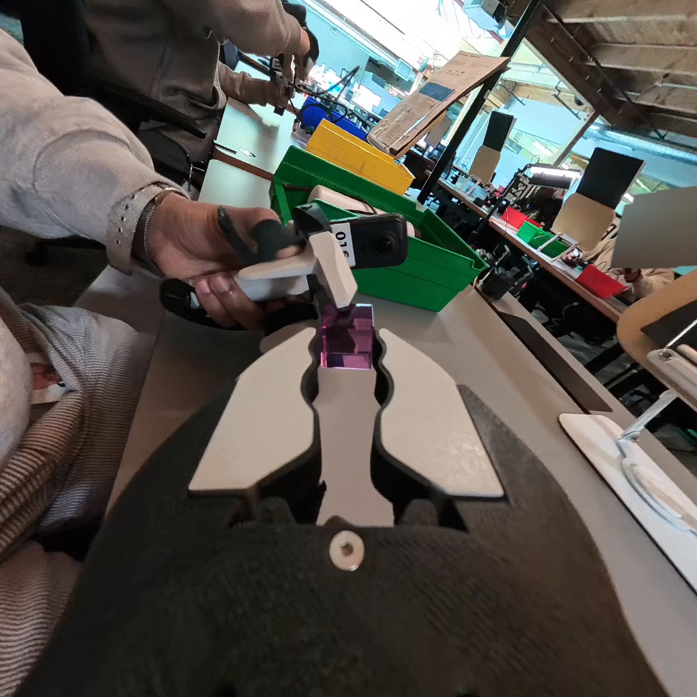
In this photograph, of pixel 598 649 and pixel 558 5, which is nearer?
pixel 598 649

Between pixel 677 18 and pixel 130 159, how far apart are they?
6466 mm

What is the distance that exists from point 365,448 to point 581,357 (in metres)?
3.81

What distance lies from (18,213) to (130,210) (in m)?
0.10

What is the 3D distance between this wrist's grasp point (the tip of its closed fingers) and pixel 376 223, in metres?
0.15

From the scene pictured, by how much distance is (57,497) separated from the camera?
240 millimetres

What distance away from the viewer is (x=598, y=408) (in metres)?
0.49

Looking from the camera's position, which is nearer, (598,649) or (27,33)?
(598,649)

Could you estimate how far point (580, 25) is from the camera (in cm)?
468.1

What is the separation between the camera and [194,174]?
67.7cm

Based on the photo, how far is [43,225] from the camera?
0.24 m

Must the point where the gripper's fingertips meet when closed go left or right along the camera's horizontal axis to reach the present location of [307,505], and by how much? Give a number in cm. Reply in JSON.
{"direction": "left", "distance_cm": 2.6}

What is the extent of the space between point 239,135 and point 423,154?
4.05 m

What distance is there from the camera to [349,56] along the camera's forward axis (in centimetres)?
472.9

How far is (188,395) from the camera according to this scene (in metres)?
0.20

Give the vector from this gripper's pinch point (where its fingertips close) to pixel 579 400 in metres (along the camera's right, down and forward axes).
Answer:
(0.384, 0.094, 0.341)

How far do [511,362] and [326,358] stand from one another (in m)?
0.44

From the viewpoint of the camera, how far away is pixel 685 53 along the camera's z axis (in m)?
4.05

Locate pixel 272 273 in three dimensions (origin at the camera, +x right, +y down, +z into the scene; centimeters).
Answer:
(-4.0, -4.0, 15.5)

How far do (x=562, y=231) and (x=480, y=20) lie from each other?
500.8cm

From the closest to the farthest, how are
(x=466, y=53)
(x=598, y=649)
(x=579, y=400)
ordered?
1. (x=598, y=649)
2. (x=579, y=400)
3. (x=466, y=53)

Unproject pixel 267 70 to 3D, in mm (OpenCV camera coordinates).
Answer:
(-547, -1871, 1972)

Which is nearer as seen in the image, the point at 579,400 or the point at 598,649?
the point at 598,649

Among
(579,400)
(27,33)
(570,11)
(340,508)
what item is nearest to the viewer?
(340,508)

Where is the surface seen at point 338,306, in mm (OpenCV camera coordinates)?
(-5, -20, 138)

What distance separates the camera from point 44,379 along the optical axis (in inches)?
9.80

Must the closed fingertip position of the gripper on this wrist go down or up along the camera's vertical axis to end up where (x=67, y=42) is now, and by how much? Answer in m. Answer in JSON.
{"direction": "up", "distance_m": 0.649}
